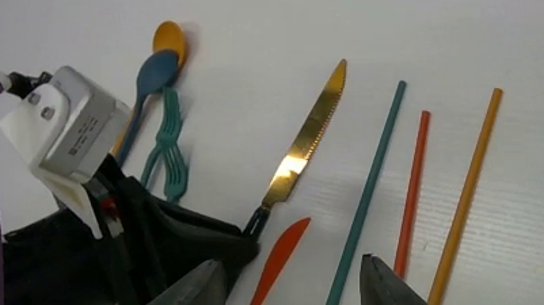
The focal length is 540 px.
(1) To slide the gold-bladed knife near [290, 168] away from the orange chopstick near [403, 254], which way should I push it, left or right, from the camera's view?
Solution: left
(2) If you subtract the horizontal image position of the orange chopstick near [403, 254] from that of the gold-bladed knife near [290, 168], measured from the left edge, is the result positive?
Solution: no
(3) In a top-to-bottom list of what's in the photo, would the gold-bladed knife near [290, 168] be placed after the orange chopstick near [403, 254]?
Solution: no
